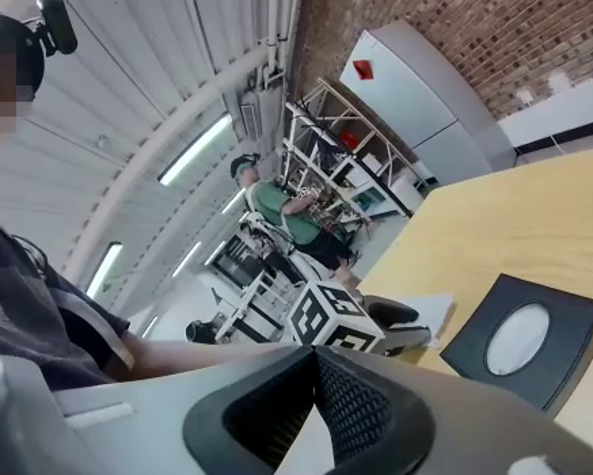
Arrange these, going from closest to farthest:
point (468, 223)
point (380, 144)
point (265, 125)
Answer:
point (468, 223)
point (380, 144)
point (265, 125)

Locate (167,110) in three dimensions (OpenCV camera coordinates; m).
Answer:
(-1.466, -1.417, 1.949)

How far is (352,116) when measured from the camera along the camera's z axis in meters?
2.40

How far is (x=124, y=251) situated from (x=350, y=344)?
421.0 cm

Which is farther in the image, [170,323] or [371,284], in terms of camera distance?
[170,323]

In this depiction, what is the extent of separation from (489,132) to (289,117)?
11.569ft

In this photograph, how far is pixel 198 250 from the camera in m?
4.56

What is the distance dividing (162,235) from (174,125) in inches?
103.28

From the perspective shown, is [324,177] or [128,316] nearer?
[324,177]

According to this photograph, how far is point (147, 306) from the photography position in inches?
165.85

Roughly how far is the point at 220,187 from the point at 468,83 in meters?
4.74

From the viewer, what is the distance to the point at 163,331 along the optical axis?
4.24 m

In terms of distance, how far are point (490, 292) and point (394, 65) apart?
1521mm

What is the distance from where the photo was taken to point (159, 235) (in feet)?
12.84

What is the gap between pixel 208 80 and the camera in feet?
6.77

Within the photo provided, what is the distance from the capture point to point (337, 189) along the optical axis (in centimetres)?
304.0

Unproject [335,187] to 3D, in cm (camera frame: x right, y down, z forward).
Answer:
(58.7, -75.2, 303.8)

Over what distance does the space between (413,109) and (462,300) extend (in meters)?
1.50

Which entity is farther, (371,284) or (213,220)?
(213,220)

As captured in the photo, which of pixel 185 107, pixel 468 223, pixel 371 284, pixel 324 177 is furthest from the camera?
pixel 324 177

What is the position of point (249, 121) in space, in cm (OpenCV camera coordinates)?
(-80.7, -191.2, 316.0)

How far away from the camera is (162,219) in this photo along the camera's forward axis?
3596 mm

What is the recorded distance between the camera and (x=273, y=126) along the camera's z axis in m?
3.87
